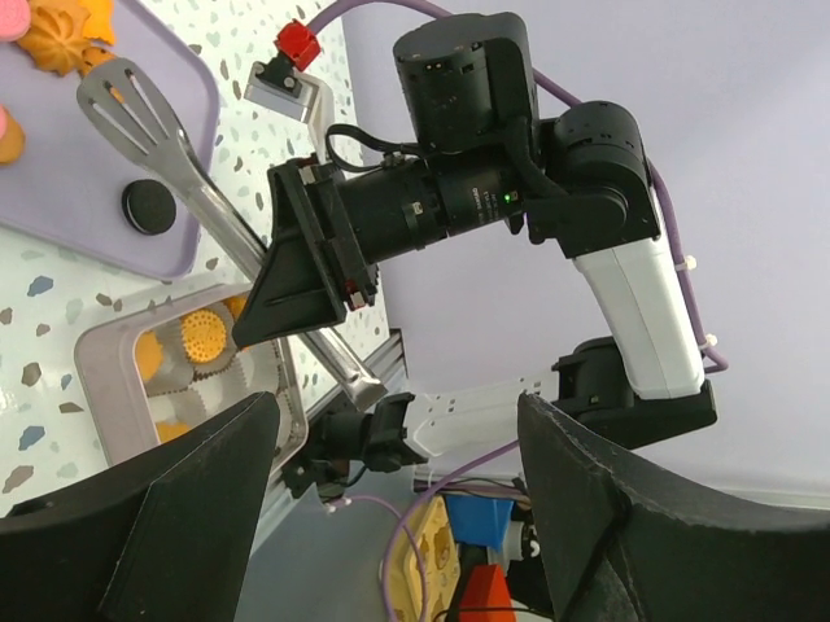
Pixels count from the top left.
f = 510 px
Operator: Turned upside down by a half turn, would the image show the orange cookie at (53, 42) in its left half?
Robot: no
Operator: Which way should the camera pan to push the orange cookie at (53, 42) out of the frame as quickly as possible: left or right?
Robot: right
